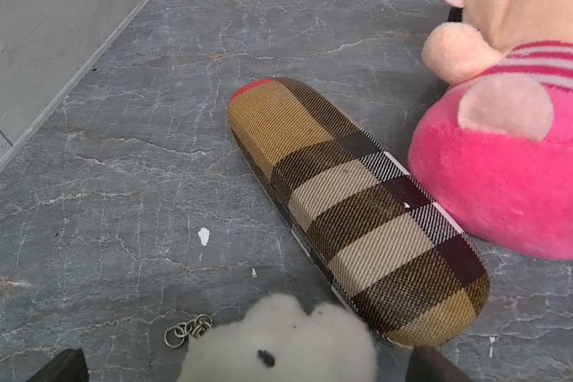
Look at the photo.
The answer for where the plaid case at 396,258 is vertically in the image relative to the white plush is up.
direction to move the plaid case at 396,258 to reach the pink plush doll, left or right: right
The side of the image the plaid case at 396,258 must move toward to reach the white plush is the left.
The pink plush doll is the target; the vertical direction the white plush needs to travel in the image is up.
